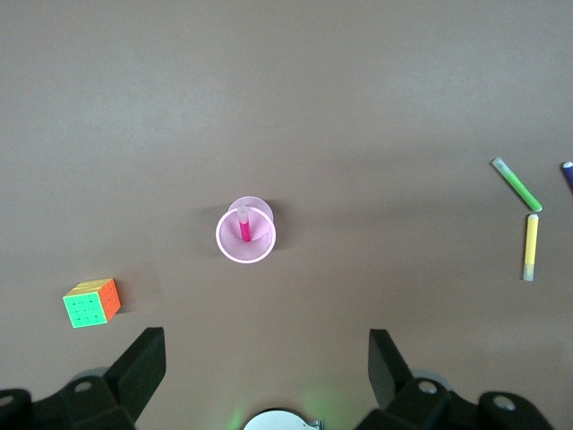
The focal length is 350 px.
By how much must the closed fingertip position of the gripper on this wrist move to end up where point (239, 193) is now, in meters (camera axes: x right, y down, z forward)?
(-0.077, -0.107, 0.446)

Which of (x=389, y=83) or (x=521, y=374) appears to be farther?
(x=521, y=374)

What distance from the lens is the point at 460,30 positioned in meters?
0.558

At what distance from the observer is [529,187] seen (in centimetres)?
63.0

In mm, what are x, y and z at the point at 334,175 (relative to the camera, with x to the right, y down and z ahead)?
(79, -76, 609)

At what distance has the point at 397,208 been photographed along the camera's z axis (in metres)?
0.629

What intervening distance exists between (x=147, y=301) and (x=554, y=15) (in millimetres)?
854

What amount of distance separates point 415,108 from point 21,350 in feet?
2.822

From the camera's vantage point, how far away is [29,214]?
23.70 inches

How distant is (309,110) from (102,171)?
0.368 meters

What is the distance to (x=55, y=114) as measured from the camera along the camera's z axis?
0.564 metres

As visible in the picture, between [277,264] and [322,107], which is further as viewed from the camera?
[277,264]

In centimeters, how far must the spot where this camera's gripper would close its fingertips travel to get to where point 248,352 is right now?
56.8

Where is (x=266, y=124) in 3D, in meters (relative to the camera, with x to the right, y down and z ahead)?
(-0.038, -0.159, 0.583)

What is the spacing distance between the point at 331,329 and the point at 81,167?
543mm

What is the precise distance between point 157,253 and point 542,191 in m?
0.716

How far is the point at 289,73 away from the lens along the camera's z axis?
22.22 inches

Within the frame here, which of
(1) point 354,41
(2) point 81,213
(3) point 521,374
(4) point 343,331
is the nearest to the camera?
(1) point 354,41

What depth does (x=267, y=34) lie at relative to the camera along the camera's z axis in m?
0.548

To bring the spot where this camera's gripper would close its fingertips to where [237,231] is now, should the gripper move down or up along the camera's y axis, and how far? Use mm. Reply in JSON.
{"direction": "up", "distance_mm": 40}

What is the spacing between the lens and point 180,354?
68.4cm

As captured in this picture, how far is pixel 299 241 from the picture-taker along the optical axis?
0.636 m

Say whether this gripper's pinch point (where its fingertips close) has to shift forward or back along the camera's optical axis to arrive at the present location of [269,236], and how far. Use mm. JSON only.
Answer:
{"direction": "forward", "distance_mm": 398}

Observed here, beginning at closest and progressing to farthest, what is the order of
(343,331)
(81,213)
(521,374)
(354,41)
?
1. (354,41)
2. (81,213)
3. (343,331)
4. (521,374)

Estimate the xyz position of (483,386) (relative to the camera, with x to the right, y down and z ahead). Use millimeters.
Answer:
(417, 359, 736)

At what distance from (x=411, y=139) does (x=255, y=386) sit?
0.569 m

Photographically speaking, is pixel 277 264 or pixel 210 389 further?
pixel 210 389
